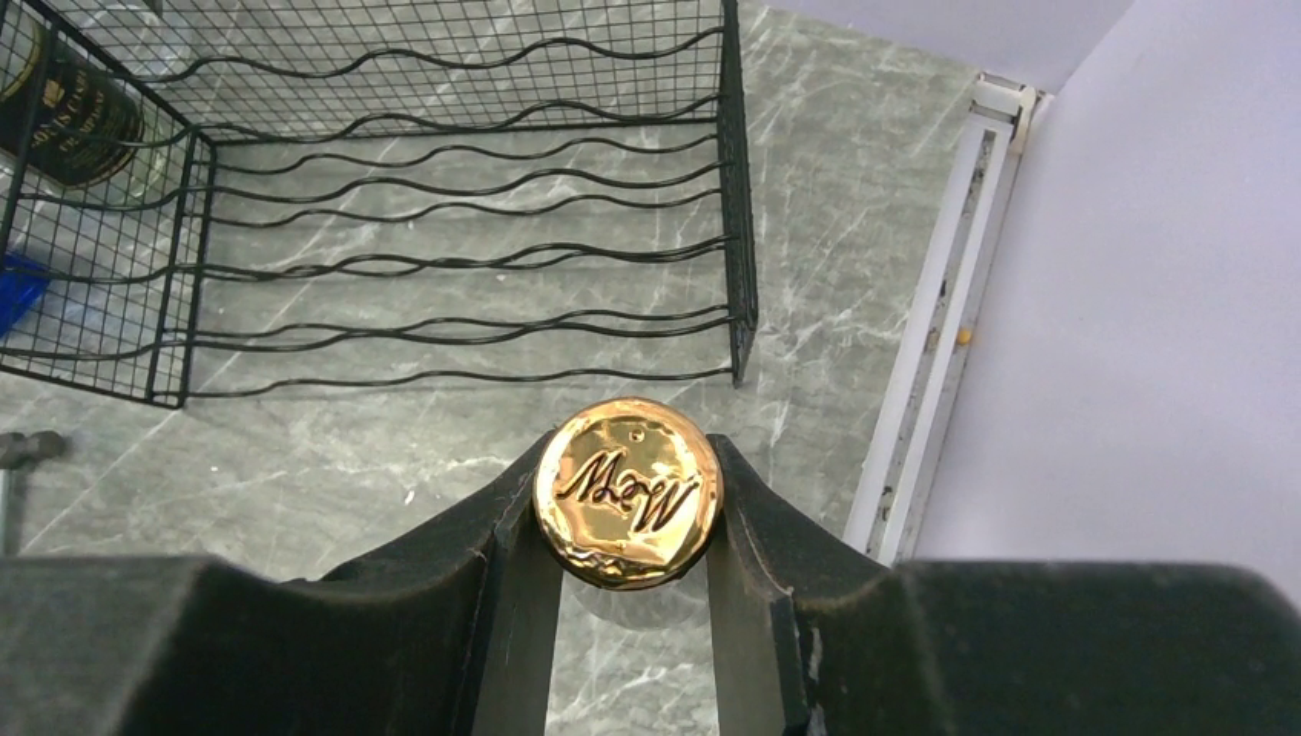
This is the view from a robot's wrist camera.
Question: Find the rack at pixel (336, 103) in the image. Is the gold cap at pixel (629, 483) to the right or left of it?
Answer: Right.

Question: Using the rack at pixel (336, 103) as the anchor, which vertical direction in the image is the gold cap at pixel (629, 483)? Answer up or down.
Answer: Down.

Question: Someone wants to drag the label at pixel (83, 103) to the gold cap at pixel (629, 483). Do they drag it right or left in the picture?
Answer: Right.

